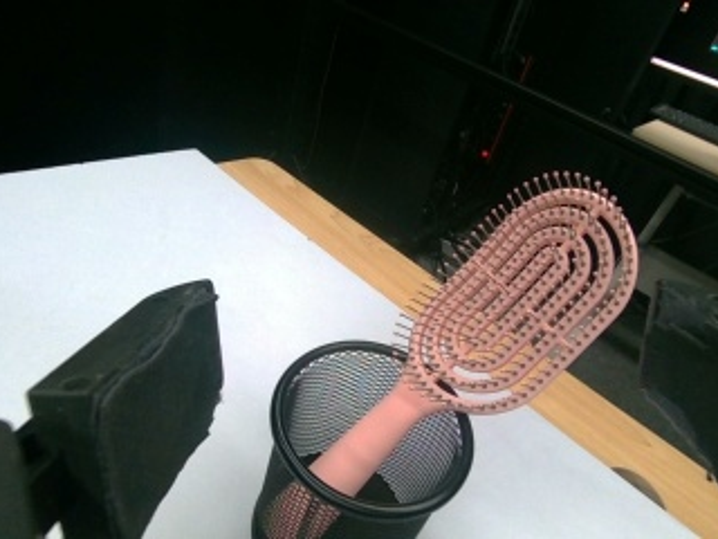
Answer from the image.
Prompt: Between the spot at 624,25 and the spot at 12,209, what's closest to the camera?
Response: spot at 12,209

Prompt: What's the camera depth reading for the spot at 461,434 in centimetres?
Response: 22.0

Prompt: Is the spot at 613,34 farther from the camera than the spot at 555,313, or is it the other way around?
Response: spot at 613,34

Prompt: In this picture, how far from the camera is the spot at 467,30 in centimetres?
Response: 146.4

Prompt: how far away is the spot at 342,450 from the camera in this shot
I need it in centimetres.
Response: 23.3

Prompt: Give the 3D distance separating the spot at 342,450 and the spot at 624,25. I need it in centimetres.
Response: 157.7

